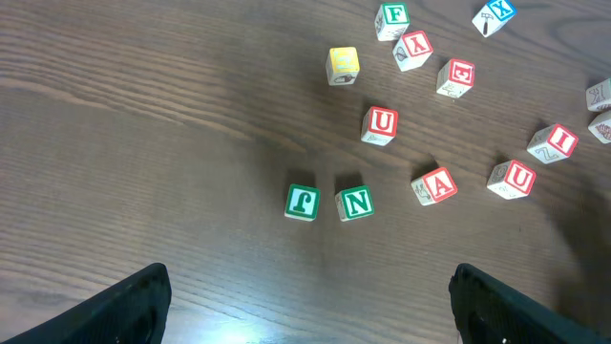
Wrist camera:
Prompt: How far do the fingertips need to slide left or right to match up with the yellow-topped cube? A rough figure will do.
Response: Right 39 mm.

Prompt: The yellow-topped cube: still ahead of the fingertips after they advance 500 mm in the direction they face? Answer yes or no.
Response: No.

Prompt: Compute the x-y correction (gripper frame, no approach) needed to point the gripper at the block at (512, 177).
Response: Right 222 mm, down 78 mm.

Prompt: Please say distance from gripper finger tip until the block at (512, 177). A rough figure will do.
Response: About 326 mm.

